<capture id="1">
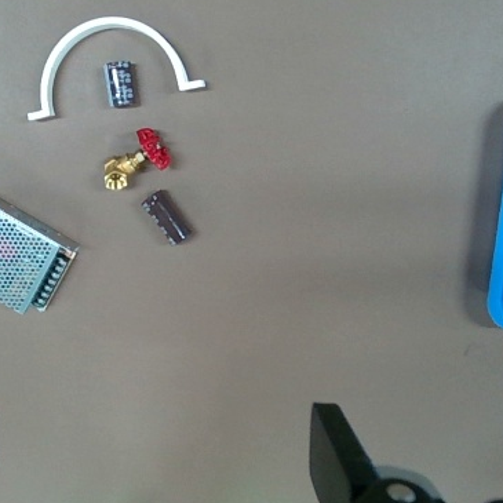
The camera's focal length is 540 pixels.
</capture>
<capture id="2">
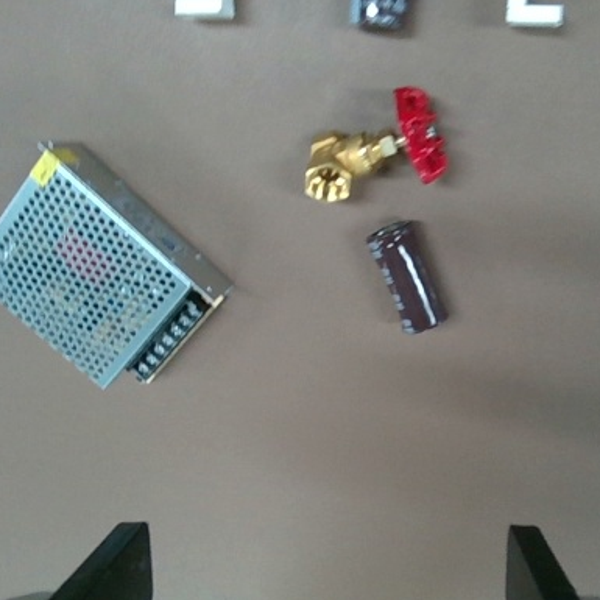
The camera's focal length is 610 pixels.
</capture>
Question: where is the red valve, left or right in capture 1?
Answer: left

